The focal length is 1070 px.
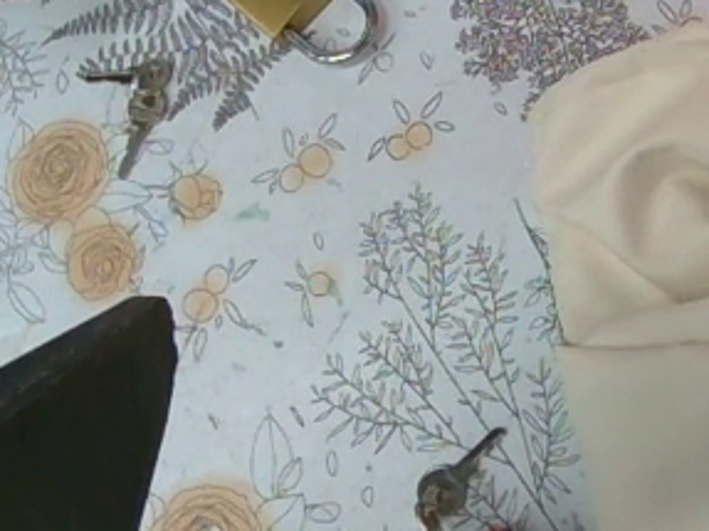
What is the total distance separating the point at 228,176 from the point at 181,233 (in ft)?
0.08

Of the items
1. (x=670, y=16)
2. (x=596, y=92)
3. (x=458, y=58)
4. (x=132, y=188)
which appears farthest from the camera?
(x=132, y=188)

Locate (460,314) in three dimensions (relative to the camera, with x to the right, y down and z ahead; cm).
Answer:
(3.4, 1.5, 33.3)

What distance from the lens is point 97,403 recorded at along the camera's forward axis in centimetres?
12.7

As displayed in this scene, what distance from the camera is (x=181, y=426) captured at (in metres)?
0.35

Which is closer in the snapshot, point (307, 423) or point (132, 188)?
point (307, 423)

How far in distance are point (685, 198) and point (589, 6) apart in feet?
0.36

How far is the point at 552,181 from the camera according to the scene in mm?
293

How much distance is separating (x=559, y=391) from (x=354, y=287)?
75 millimetres

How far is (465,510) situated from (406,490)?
0.063 feet

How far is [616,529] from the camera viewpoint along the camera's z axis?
0.27 meters

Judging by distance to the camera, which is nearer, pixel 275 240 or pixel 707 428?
pixel 707 428

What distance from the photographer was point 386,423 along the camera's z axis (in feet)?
1.09

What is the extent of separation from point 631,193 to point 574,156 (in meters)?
0.02

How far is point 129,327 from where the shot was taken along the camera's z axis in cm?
13.8

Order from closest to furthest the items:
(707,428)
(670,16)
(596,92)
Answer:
(707,428)
(596,92)
(670,16)

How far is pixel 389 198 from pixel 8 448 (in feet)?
0.83

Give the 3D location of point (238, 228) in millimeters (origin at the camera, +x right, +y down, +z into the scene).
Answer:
(-38, -13, 367)

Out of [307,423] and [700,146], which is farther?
[307,423]

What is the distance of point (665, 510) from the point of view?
0.26 meters

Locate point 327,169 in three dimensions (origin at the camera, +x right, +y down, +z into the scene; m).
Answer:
(-0.008, -0.033, 0.363)

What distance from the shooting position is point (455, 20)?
361 millimetres

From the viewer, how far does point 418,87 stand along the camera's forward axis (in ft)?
1.18
